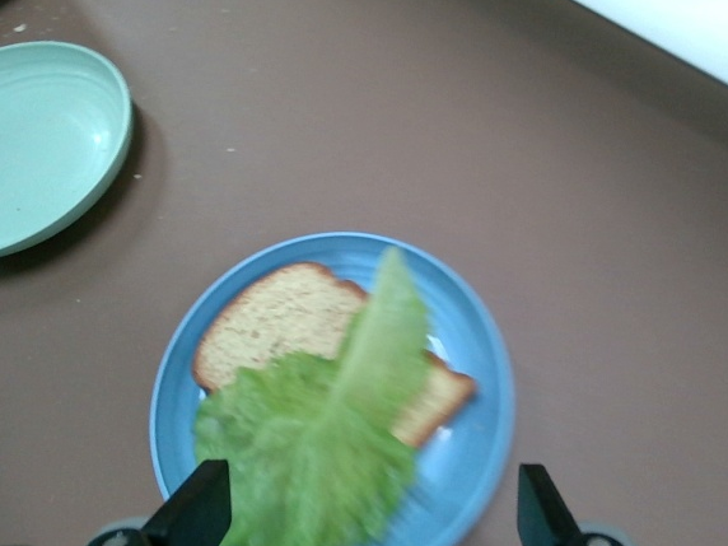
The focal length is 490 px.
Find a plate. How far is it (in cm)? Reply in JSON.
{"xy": [490, 369], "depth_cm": 27.3}
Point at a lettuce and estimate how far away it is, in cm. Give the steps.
Pixel: (318, 446)
Opposite edges: (274, 359), (396, 512)
Apparent size = √((396 - 274)² + (512 - 359)²) = 196 px
Physical size ≈ 10.2 cm
Depth = focal length × physical size / apparent size = 490 × 10.2 / 196 = 25.5 cm
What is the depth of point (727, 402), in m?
0.280
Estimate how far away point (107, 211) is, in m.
0.360
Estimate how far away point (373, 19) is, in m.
0.428
